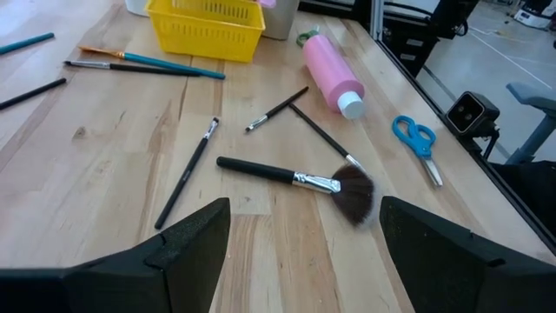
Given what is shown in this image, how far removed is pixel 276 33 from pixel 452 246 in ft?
1.591

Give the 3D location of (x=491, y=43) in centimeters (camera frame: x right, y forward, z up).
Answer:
(257.6, 340.0, 142.2)

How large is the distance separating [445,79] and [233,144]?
2759mm

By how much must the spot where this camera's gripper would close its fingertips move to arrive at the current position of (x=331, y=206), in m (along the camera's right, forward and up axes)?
(0.035, 0.141, -0.023)

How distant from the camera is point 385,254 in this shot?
0.226 m

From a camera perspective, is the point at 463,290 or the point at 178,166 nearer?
the point at 463,290

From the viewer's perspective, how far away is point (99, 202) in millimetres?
208

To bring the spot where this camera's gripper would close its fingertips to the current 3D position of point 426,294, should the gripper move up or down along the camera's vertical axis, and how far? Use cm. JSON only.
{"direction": "down", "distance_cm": 1.9}

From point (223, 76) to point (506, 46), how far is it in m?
4.280

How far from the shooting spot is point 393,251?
0.096 m

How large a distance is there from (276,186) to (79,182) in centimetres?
15.7

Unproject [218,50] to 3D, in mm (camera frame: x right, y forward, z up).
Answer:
(-86, 390, 151)

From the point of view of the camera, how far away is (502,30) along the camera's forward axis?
12.283ft

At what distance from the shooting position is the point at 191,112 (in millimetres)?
304

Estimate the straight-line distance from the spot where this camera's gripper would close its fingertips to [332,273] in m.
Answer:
0.118

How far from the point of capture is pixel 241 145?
28.3 centimetres

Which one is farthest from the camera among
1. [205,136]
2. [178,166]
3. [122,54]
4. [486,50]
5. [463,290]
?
[486,50]

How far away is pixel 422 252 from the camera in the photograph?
0.080m

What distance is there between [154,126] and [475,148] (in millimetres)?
389

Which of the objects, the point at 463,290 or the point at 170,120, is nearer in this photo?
the point at 463,290

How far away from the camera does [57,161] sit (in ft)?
0.741

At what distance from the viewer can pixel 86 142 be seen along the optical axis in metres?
0.246

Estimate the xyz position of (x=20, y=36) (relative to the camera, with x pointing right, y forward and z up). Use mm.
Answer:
(-319, 342, 151)

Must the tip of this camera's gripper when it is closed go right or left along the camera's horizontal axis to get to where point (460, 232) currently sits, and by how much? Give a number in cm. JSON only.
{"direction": "right", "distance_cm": 3.7}

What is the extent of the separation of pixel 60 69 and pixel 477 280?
40.2 cm

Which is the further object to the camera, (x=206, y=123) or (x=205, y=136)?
(x=206, y=123)

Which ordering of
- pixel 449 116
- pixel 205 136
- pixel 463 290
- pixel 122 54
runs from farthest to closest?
pixel 449 116
pixel 122 54
pixel 205 136
pixel 463 290
